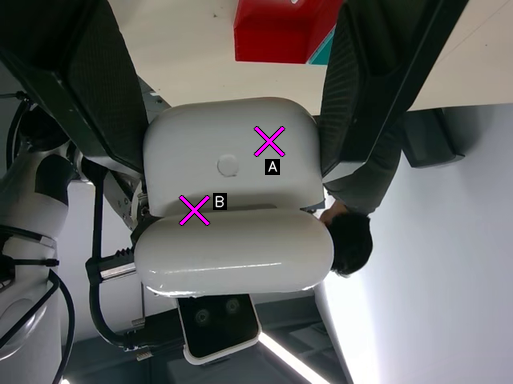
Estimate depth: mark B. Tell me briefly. The distance from the camera to mark B is 3.5 inches.
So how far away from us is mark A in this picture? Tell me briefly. Along the camera's viewing axis, mark A is 3.4 inches out.
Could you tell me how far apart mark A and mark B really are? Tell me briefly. Taking depth into account, mark A and mark B are 1.1 inches apart.
